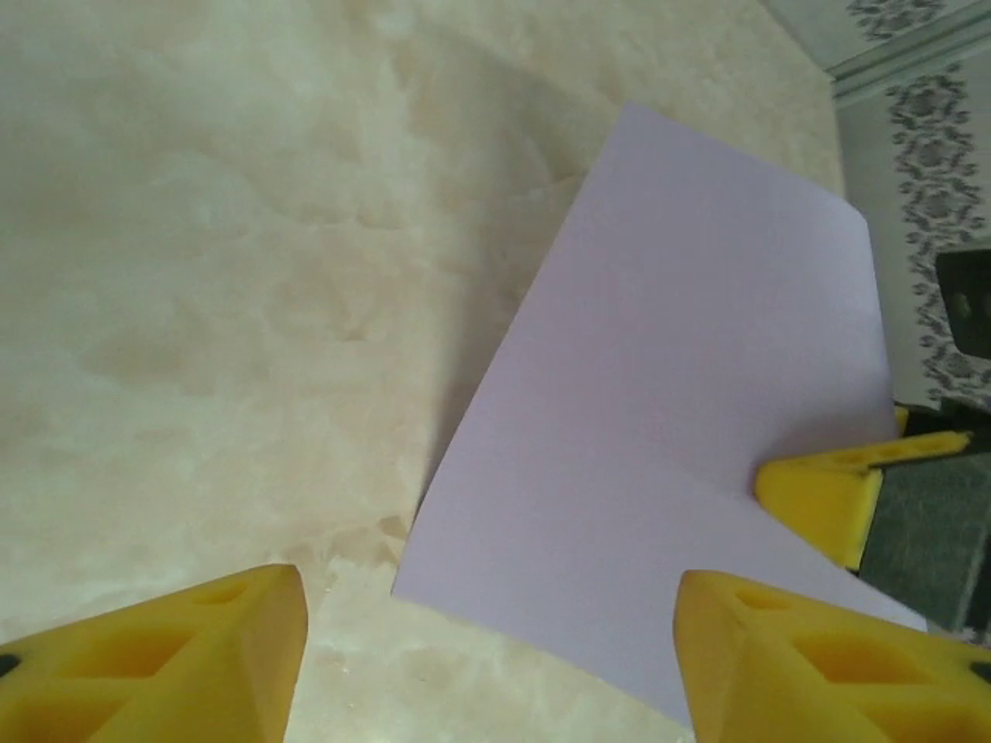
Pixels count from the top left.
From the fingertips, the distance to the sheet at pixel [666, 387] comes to 140 mm.
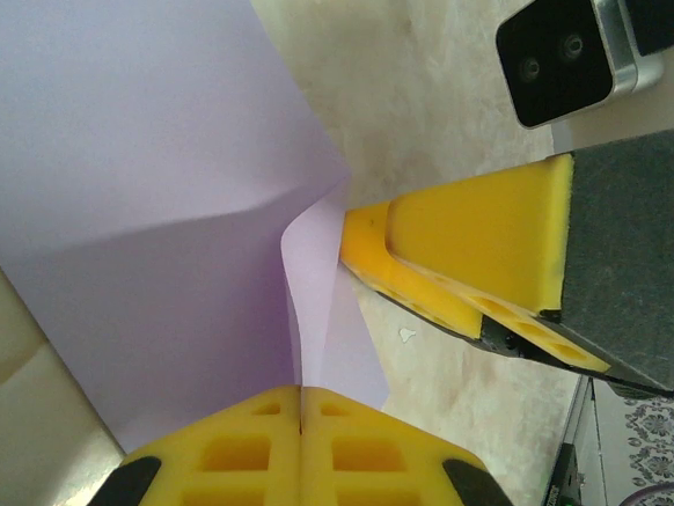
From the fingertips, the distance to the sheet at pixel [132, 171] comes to 65 mm.
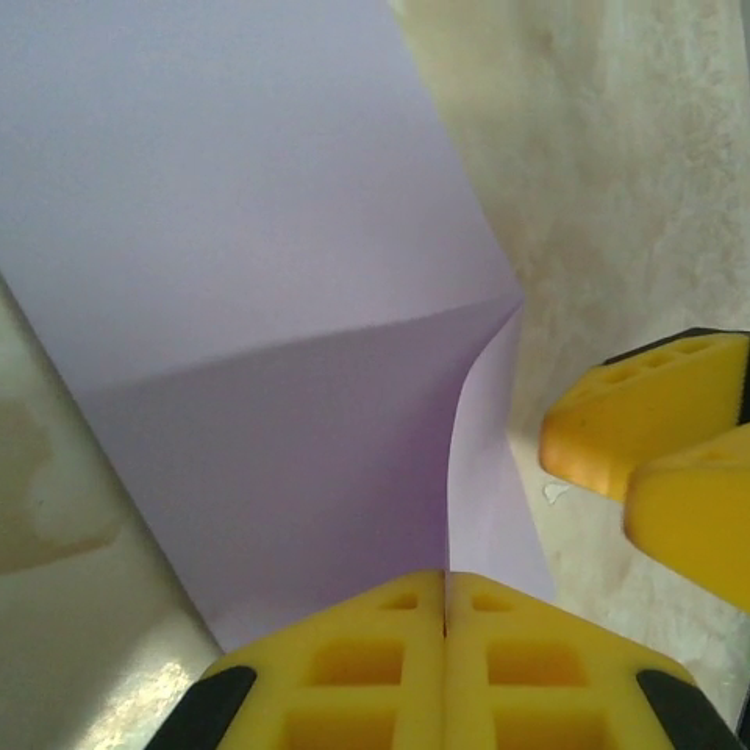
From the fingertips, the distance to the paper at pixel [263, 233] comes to 74 mm.
